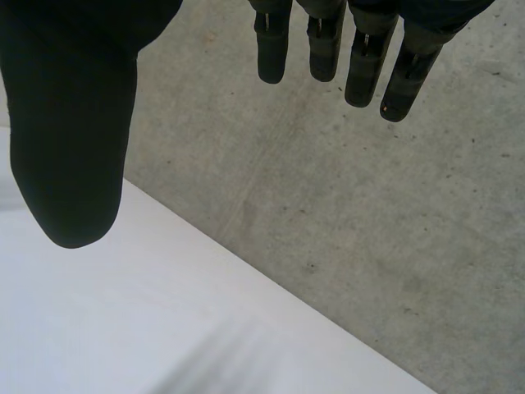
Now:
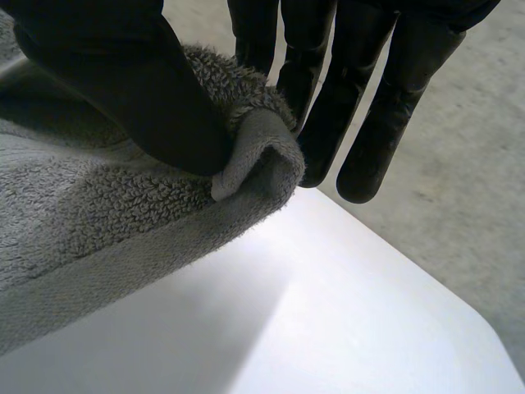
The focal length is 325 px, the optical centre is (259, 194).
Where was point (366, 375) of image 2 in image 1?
out of view
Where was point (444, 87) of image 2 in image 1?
[410, 214]
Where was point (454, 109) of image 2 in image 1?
[422, 233]
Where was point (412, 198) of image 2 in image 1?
[399, 312]
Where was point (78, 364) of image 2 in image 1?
out of view
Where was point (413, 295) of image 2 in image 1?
out of view
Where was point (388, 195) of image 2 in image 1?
[377, 311]
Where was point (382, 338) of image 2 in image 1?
out of view
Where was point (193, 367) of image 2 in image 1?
out of view
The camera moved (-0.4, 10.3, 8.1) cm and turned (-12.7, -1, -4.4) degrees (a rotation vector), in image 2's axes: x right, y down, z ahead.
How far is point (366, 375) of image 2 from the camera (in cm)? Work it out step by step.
Match in image 1: out of view, so can't triangulate
Depth by eye ≈ 26.2 cm
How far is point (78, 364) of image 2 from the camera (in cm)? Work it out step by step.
Match in image 1: out of view, so can't triangulate
Depth by eye ≈ 15.7 cm
